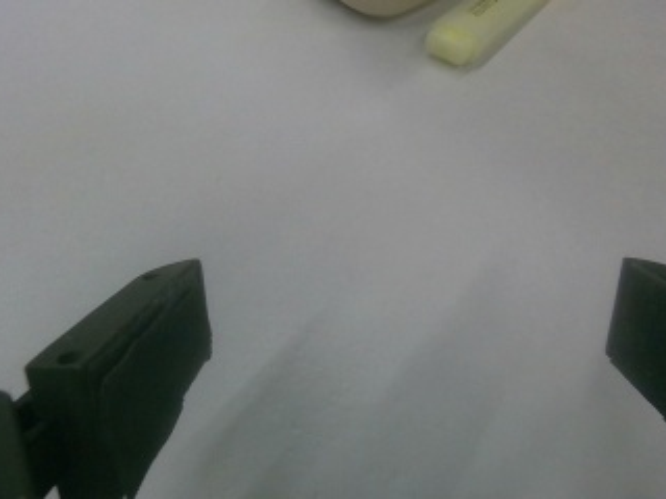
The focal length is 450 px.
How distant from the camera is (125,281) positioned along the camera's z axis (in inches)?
5.84

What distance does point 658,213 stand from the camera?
0.15 meters

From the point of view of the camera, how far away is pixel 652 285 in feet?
0.26

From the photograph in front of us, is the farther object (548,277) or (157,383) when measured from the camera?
(548,277)

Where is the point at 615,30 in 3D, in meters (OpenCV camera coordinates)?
(0.139, -0.108, 0.212)

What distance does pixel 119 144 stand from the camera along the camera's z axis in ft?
0.60

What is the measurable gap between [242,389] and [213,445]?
16mm

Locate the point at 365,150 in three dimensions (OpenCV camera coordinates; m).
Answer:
(0.013, -0.038, 0.174)

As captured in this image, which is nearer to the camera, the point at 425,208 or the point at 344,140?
the point at 425,208

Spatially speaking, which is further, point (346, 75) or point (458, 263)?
point (346, 75)

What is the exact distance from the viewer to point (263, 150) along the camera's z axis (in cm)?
17.7

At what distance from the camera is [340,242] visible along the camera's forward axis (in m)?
0.15

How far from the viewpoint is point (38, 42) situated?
22.1 cm

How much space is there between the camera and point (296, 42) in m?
0.21

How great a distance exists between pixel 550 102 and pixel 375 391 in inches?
5.62

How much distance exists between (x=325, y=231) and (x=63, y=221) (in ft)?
0.30

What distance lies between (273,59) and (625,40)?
168 millimetres
